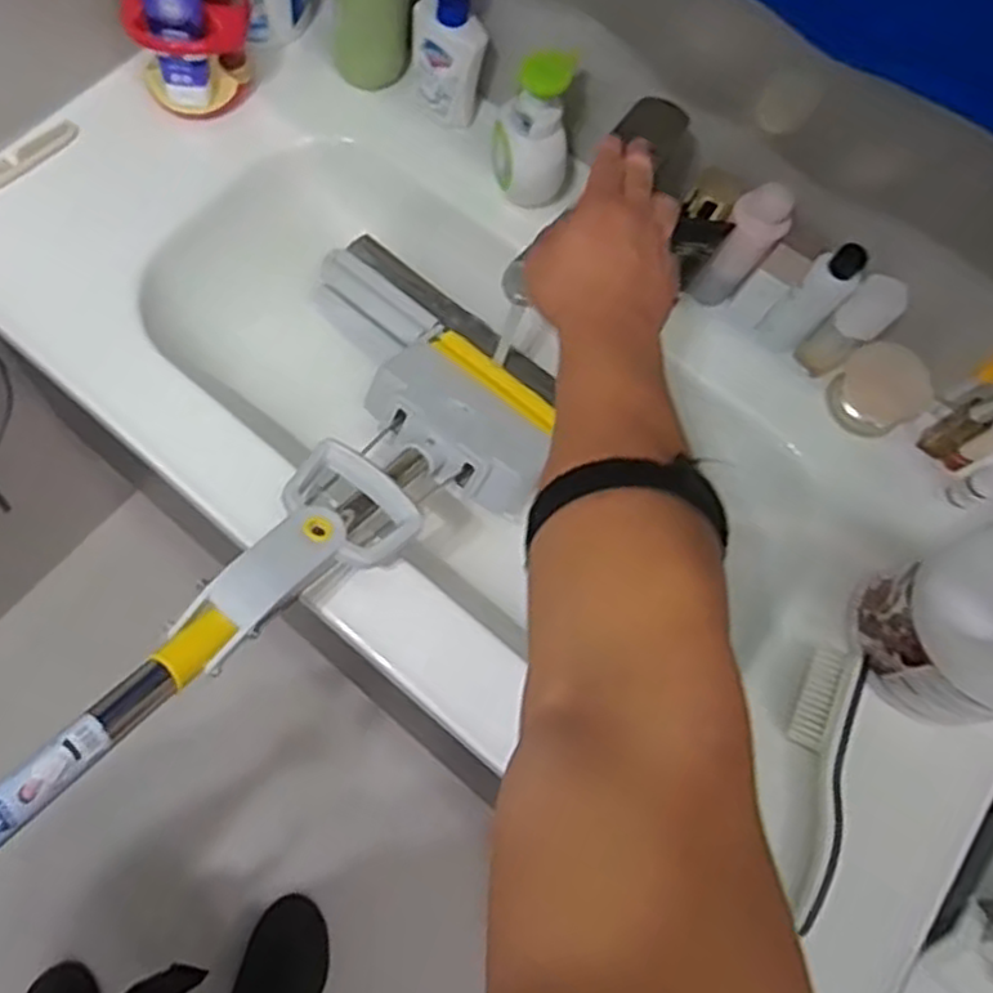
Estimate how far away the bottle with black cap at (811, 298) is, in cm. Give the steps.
Edge pixels: (862, 246), (767, 347)
Physical span ≈ 11.8 cm
Span in pixels = √((862 - 767)² + (347 - 246)²) = 139 px
Focal length ≈ 840 px
Distance = focal length × physical span / span in pixels = 840 × 11.8 / 139 = 71.3 cm
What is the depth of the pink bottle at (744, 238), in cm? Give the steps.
Edge pixels: (787, 186), (691, 298)
Physical span ≈ 12.7 cm
Span in pixels = √((787 - 691)² + (298 - 186)²) = 148 px
Distance = focal length × physical span / span in pixels = 840 × 12.7 / 148 = 72.1 cm
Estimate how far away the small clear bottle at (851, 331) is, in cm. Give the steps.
Edge pixels: (901, 281), (809, 375)
Physical span ≈ 11.2 cm
Span in pixels = √((901 - 809)² + (375 - 281)²) = 132 px
Distance = focal length × physical span / span in pixels = 840 × 11.2 / 132 = 71.3 cm
